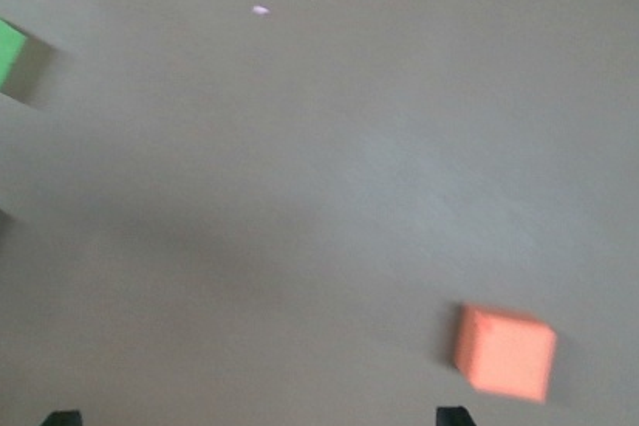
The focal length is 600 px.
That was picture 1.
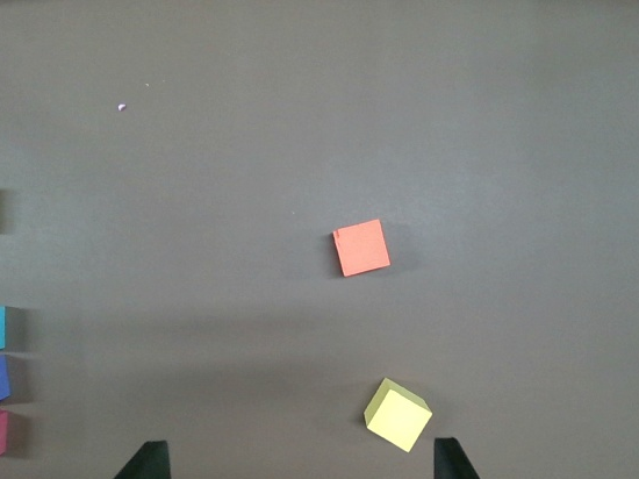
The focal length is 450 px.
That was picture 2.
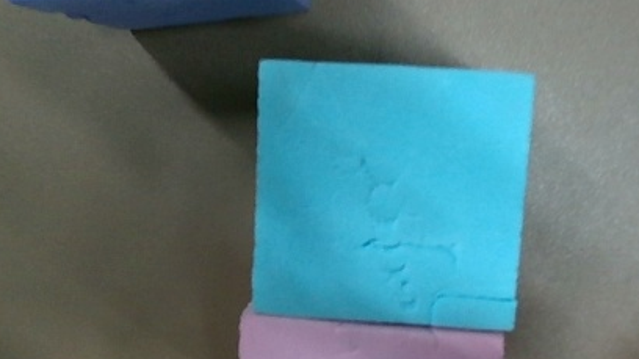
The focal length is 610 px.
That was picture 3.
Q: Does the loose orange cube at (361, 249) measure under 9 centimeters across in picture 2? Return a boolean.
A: true
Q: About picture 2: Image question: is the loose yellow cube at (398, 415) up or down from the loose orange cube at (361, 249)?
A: down
